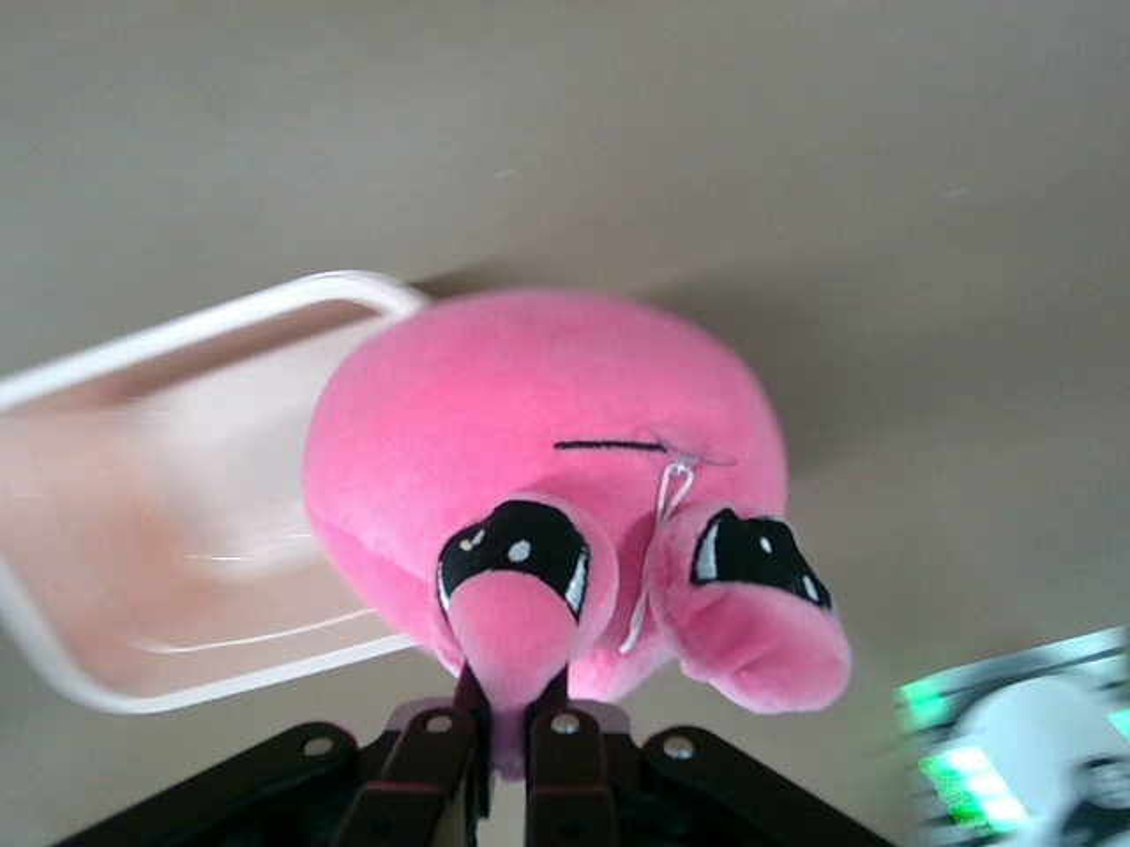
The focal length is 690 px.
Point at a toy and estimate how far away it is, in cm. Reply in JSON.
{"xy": [548, 468], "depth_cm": 21.5}
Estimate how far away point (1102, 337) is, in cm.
52.4
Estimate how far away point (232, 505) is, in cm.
56.4
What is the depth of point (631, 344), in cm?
25.7
